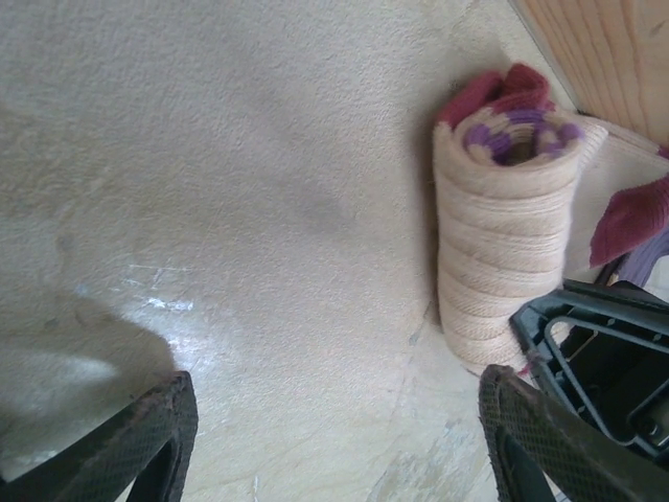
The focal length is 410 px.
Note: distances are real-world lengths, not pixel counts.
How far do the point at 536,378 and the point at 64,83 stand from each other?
16.7 cm

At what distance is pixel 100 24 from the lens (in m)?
0.069

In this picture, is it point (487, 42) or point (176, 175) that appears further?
point (487, 42)

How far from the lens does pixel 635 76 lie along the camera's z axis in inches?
5.83

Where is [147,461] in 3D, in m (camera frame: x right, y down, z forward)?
(-0.034, 0.040, 0.075)

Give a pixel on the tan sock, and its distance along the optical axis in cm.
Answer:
(507, 241), 12.2 cm

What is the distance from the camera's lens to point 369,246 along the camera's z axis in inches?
5.09

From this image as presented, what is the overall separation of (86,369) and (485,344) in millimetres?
124

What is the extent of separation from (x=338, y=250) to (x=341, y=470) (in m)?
0.096

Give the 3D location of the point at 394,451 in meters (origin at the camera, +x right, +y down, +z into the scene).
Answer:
(0.029, 0.092, 0.183)

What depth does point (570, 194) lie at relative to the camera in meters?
0.115

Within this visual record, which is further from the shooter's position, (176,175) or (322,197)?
(322,197)

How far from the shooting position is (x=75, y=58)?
0.224ft

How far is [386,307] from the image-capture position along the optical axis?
0.145m

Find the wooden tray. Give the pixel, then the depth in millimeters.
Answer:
[596,53], 144 millimeters

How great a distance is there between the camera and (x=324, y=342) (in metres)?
0.130

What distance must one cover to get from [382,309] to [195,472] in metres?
0.076

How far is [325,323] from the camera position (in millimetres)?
128

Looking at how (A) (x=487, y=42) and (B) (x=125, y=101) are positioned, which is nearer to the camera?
(B) (x=125, y=101)

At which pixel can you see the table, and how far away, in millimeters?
[210,157], 88 millimeters
